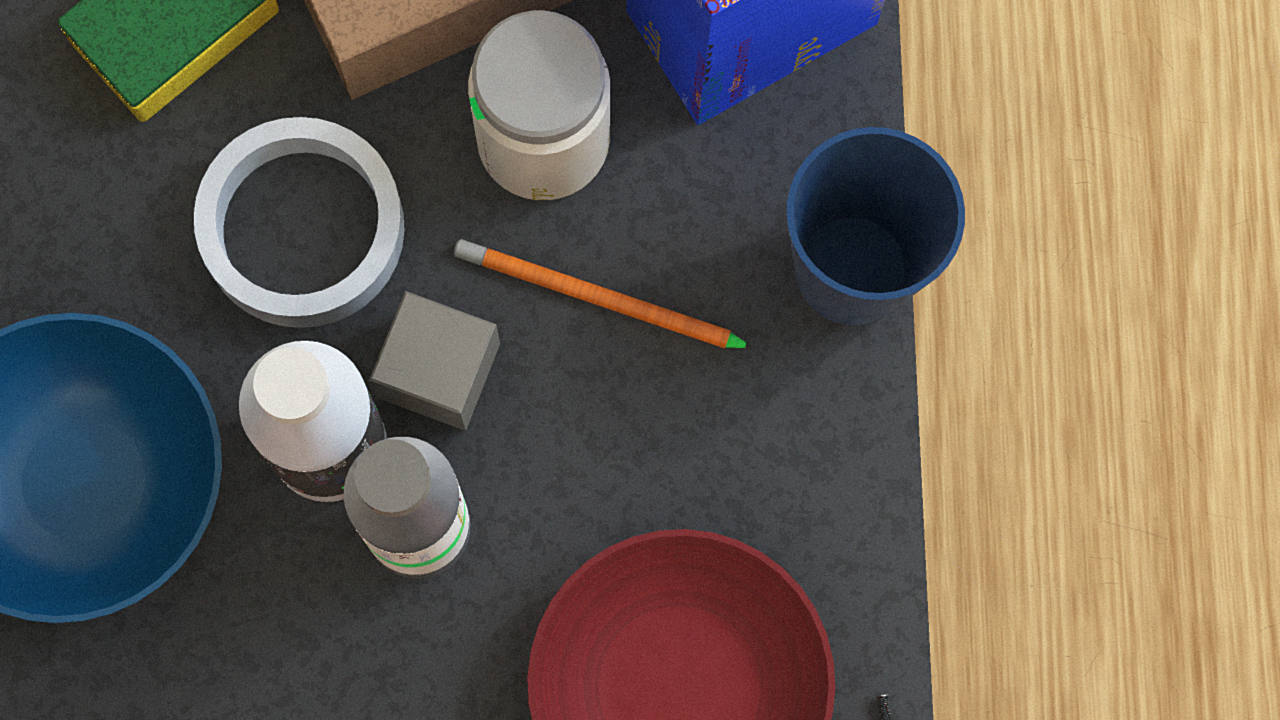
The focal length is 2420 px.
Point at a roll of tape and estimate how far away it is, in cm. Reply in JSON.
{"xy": [263, 151], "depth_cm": 114.5}
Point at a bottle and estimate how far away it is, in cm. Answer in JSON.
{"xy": [309, 416], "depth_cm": 99.5}
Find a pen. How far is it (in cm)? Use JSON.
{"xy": [597, 295], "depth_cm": 114.1}
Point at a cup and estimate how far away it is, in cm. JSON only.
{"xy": [872, 222], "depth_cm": 115.5}
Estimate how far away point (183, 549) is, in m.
1.08
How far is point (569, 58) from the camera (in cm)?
106.8
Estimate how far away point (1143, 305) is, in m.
1.91
